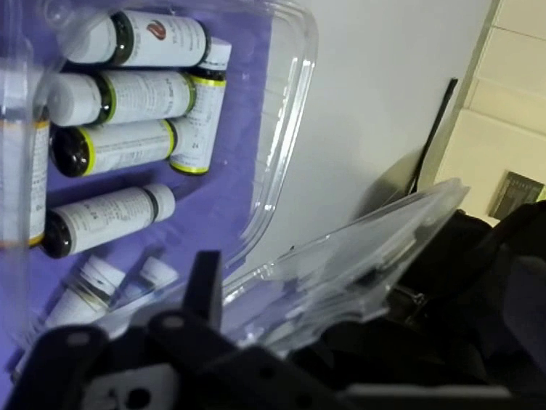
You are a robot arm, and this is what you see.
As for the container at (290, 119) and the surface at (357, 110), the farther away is the surface at (357, 110).
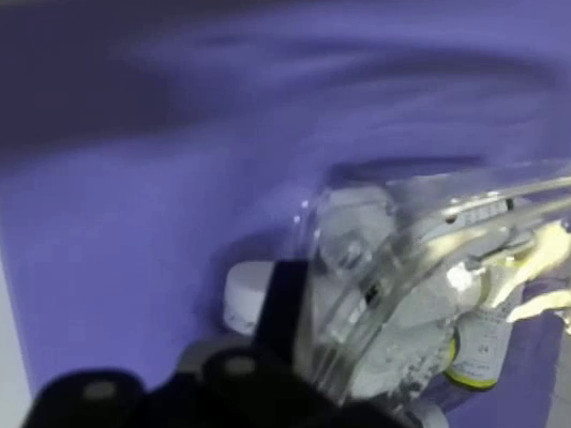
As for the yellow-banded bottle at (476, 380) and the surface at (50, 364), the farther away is the yellow-banded bottle at (476, 380).
